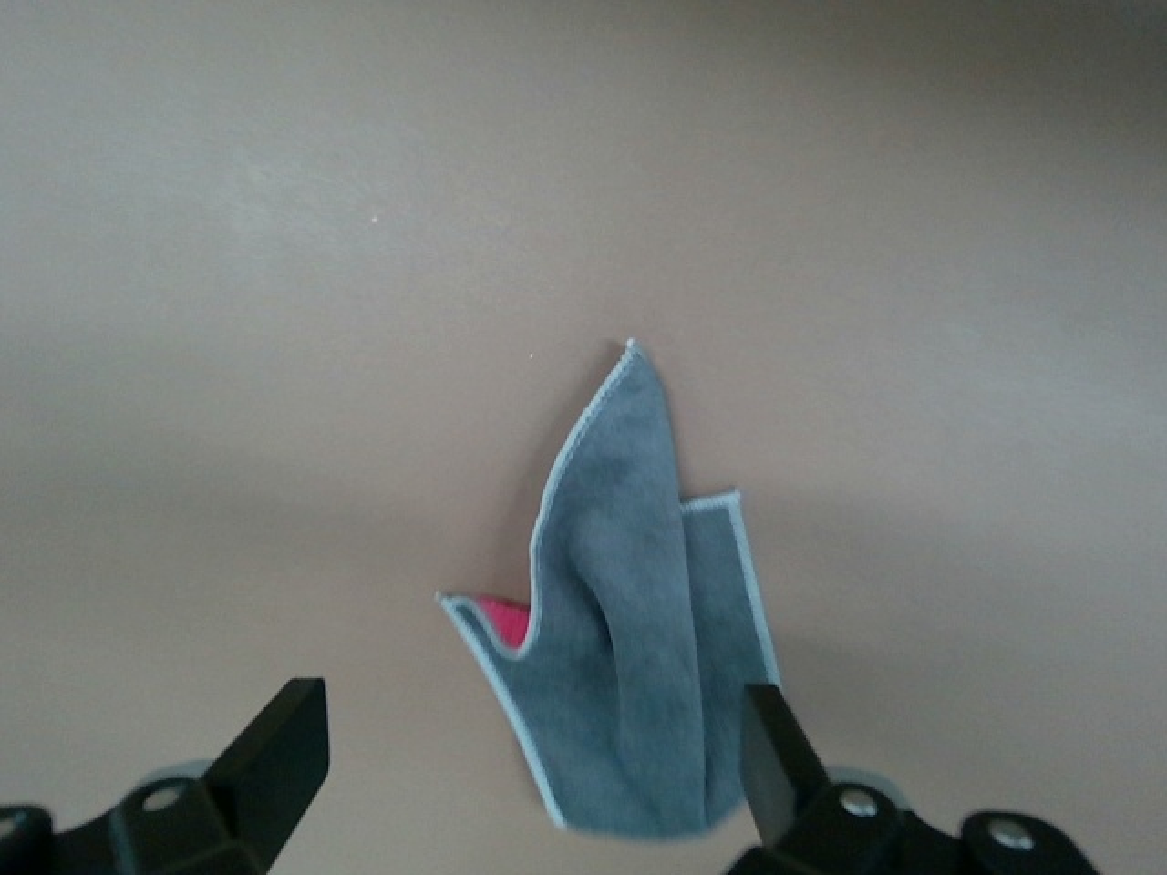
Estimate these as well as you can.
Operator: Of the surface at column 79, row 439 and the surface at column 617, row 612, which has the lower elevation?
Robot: surface at column 79, row 439
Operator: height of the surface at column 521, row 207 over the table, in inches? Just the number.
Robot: 0.0
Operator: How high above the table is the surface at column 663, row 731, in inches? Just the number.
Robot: 1.2
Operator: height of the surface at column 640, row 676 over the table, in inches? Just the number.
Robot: 1.4
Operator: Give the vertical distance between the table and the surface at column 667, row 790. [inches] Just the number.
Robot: 0.9
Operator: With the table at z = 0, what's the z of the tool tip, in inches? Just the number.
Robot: 8.2
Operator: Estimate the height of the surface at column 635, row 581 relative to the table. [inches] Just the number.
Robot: 1.3
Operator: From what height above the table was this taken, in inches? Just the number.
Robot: 14.2
